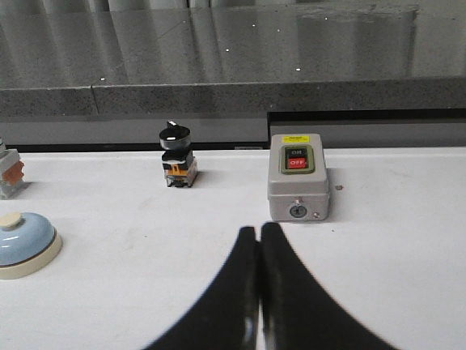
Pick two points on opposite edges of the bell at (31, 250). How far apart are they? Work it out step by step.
True span ≈ 5.5 cm
Endpoints: (31, 212), (31, 273)
Span in pixels = 273 − 212 = 61 px
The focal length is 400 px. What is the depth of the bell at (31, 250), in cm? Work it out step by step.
Distance from the camera = focal length × true span ÷ span in pixels = 400 × 5.5 ÷ 61 = 36.1 cm
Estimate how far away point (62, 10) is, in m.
1.124
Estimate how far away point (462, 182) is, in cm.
43.9
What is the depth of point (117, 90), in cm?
50.6
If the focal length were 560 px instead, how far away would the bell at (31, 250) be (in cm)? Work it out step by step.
Distance from the camera = focal length × true span ÷ span in pixels = 560 × 5.5 ÷ 61 = 50.5 cm
